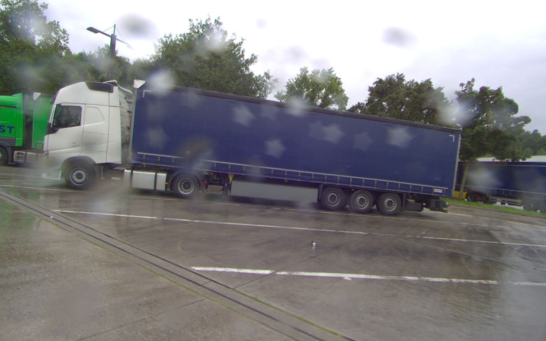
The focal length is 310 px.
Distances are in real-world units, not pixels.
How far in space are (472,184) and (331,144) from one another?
24891 mm

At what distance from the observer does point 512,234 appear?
11102 mm

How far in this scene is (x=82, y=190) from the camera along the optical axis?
1090 cm

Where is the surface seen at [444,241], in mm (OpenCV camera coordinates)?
(4885, 1930, 8621)

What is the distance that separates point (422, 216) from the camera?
1396 cm

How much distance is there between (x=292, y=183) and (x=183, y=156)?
4377 millimetres

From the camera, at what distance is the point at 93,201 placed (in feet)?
29.8

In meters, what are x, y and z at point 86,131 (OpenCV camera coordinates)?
(-6.62, -1.34, 11.03)

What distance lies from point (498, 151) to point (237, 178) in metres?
24.5

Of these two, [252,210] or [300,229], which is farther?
[252,210]

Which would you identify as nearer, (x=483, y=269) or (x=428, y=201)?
(x=483, y=269)

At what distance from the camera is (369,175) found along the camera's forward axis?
1271cm

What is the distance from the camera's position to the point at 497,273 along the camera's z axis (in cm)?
591

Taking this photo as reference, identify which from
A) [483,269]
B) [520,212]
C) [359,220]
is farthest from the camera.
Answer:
[520,212]

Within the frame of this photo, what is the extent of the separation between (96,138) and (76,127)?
738 mm

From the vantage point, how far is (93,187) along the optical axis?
12.1m

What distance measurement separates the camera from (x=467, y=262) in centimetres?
654

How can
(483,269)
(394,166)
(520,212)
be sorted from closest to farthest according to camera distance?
(483,269) < (394,166) < (520,212)

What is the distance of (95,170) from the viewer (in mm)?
11027

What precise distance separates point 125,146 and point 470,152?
87.0 ft

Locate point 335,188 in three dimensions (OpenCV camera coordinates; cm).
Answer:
(260, 72, 1261)

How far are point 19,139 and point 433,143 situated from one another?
20739 millimetres

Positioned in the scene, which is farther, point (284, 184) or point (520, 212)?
point (520, 212)
